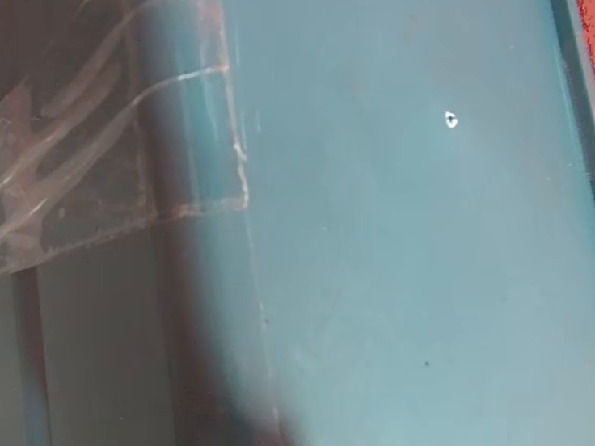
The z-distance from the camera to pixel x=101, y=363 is 10.7 centimetres.
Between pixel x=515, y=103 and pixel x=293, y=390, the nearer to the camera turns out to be pixel x=293, y=390.
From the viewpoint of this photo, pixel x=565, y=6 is 22.2 centimetres away.
